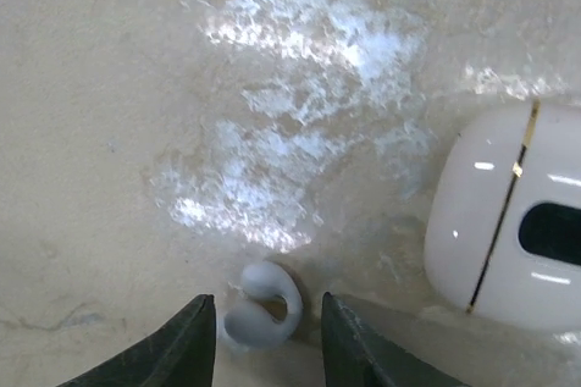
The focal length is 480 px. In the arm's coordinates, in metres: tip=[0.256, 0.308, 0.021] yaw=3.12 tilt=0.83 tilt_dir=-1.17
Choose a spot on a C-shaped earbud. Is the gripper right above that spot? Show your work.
C-shaped earbud: at (250, 325)
Going straight down, the gripper lands at: (276, 300)
Error right in the picture ≈ -0.007 m
Error up in the picture ≈ -0.008 m
Picture right, in the arm's axes = (cos(yaw), sin(yaw)) = (cos(3.12), sin(3.12)) = (-1.000, 0.022)
Picture up, in the arm's axes = (-sin(yaw), cos(yaw)) = (-0.022, -1.000)
Move = error right × picture right + error up × picture up = -0.007 × (-1.000, 0.022) + (-0.008) × (-0.022, -1.000) = (0.007, 0.008) m
Target = tip + move = (0.256, 0.308) + (0.007, 0.008) = (0.263, 0.316) m
Distance to move = √(0.007² + 0.008²) = 0.011 m
Lined up (within 0.02 m)? 0.011 < 0.02, so yes
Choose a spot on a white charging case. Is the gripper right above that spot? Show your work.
White charging case: at (540, 221)
Going straight down, the gripper lands at: (276, 300)
Error right in the picture ≈ 0.071 m
Error up in the picture ≈ 0.031 m
Picture right, in the arm's axes = (cos(yaw), sin(yaw)) = (cos(3.12), sin(3.12)) = (-1.000, 0.022)
Picture up, in the arm's axes = (-sin(yaw), cos(yaw)) = (-0.022, -1.000)
Move = error right × picture right + error up × picture up = 0.071 × (-1.000, 0.022) + 0.031 × (-0.022, -1.000) = (-0.072, -0.029) m
Target = tip + move = (0.256, 0.308) + (-0.072, -0.029) = (0.184, 0.279) m
Distance to move = √((-0.072)² + (-0.029)²) = 0.078 m
Lined up (within 0.02 m)? 0.078 ≥ 0.02, so no
